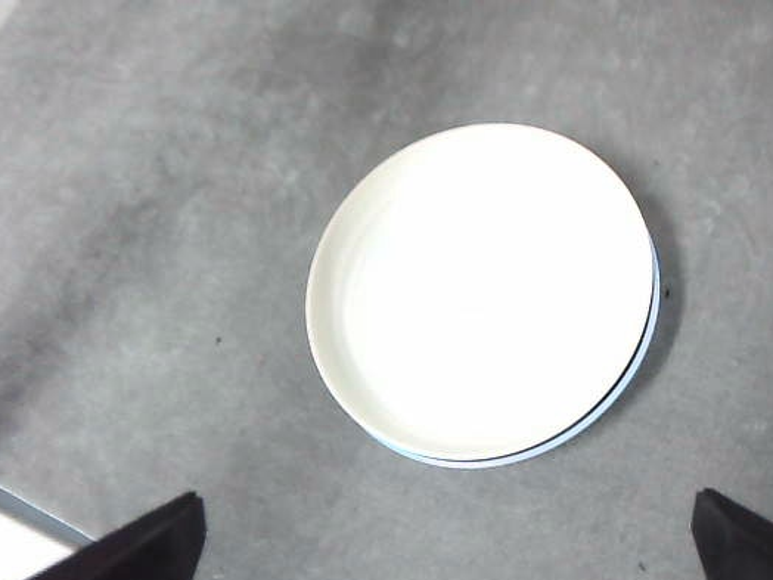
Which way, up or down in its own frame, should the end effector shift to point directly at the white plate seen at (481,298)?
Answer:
Down
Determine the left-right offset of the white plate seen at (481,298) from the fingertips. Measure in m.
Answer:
0.020m right
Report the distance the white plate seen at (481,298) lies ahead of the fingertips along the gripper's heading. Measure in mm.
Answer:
About 285mm
